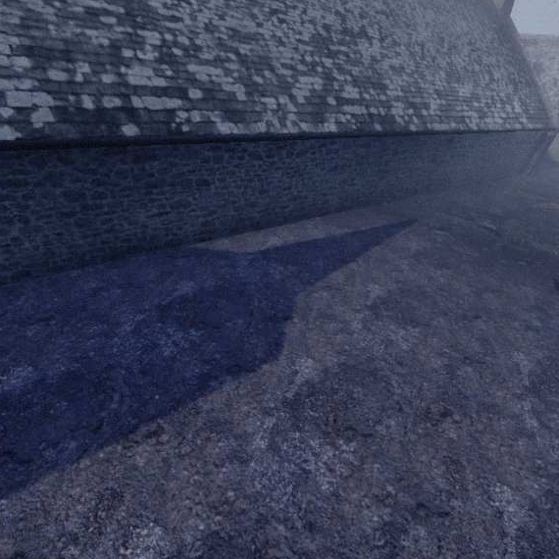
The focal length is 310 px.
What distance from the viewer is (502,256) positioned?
10600 millimetres

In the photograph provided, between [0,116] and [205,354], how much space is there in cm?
539

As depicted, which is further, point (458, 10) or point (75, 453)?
point (458, 10)

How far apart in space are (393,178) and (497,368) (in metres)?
8.70

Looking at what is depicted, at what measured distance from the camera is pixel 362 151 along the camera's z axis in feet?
35.4

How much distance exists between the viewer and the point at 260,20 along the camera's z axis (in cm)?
907

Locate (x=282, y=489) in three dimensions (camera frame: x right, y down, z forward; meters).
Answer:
(0.04, 2.75, 4.17)

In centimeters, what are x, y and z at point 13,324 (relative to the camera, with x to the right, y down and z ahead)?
(-491, 82, 576)

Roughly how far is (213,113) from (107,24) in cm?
271

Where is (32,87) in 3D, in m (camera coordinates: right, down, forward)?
(-4.48, -3.48, 5.58)

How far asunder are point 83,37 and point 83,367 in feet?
21.3

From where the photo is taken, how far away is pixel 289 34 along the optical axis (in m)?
9.52

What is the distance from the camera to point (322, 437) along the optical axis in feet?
15.7

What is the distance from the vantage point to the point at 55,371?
5107mm

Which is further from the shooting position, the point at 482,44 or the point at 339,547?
the point at 482,44

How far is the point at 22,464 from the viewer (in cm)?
401

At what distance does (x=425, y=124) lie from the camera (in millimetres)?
12122

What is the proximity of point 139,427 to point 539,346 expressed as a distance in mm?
8290

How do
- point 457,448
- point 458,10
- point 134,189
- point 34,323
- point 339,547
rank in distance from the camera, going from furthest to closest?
point 458,10
point 134,189
point 34,323
point 457,448
point 339,547

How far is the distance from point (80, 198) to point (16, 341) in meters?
3.00

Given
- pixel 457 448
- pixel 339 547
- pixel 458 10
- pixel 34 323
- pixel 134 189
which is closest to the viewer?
pixel 339 547

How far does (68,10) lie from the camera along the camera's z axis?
20.4 feet

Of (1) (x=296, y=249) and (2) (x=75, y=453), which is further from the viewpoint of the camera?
(1) (x=296, y=249)
